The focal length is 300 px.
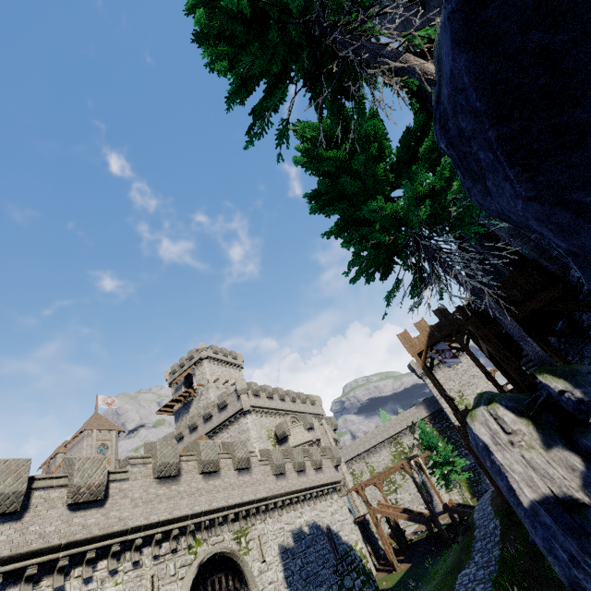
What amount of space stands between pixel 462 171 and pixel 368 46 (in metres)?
3.54

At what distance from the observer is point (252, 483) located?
68.2 ft

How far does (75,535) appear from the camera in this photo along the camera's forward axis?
476 inches

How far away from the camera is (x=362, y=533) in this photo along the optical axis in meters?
34.8

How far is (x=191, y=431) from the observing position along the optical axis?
4153cm

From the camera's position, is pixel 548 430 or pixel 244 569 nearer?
pixel 548 430

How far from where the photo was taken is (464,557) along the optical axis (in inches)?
653

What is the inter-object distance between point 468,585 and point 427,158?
756 inches

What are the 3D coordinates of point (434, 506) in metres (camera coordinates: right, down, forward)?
(23.88, 36.26, 50.78)

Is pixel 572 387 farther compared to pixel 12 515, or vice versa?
pixel 12 515

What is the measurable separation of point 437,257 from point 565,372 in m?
3.97

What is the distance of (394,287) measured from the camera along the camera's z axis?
30.7 feet

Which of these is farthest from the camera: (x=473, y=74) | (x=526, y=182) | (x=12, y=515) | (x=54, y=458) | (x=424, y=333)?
(x=54, y=458)

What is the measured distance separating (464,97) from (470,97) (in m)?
0.09

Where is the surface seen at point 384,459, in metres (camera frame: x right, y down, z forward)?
(17.66, 32.48, 58.56)

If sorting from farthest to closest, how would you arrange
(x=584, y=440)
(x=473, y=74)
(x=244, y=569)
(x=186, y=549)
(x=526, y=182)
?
(x=244, y=569) → (x=186, y=549) → (x=584, y=440) → (x=526, y=182) → (x=473, y=74)

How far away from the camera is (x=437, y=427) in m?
55.5

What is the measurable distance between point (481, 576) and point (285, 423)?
27014 mm

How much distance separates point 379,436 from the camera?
60.1 m

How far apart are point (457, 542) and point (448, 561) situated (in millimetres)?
1342

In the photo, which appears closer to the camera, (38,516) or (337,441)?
(38,516)

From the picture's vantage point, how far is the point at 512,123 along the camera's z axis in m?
2.79

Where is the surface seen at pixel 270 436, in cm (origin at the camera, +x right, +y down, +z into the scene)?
(-328, 1818, 3816)
